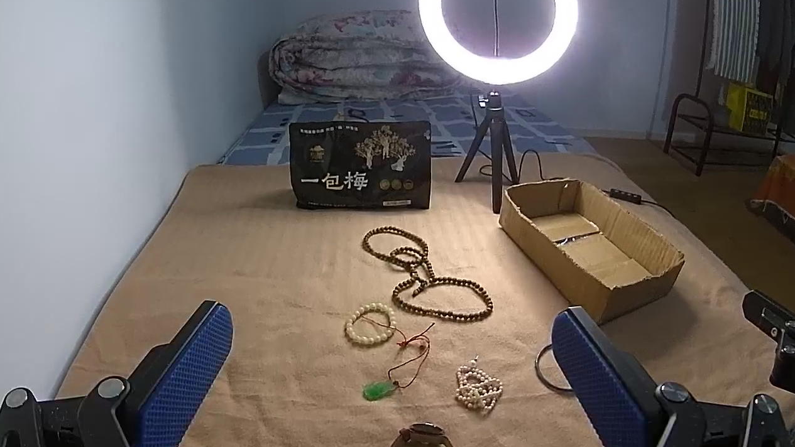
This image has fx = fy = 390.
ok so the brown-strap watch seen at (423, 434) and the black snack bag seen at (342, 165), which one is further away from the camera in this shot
The black snack bag.
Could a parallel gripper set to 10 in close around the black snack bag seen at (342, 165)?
Yes.
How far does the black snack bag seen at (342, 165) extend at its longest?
9.3 in.
